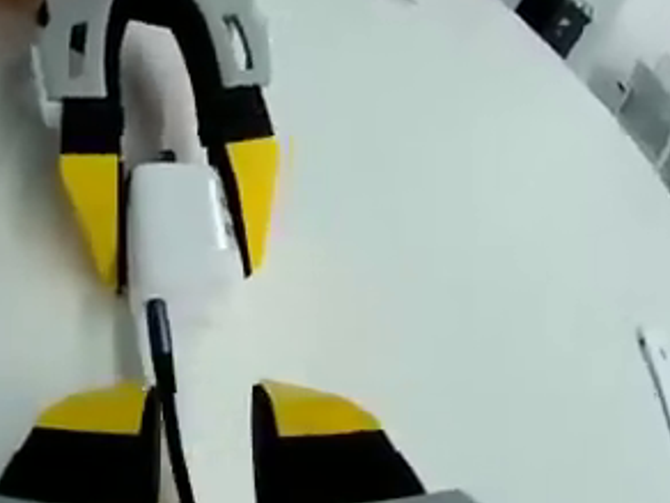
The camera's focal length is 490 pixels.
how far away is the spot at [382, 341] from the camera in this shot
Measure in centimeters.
The camera is 22.2 centimeters from the spot at [382, 341].
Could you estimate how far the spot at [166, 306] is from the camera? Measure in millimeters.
The camera is 153 millimeters from the spot at [166, 306].
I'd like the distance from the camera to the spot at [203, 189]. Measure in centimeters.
Roughly 16.1 centimeters.
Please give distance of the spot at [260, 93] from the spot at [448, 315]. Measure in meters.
That's roughly 0.153 meters.
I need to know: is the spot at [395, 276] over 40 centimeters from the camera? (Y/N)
N.
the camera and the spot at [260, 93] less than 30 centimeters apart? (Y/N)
Y.
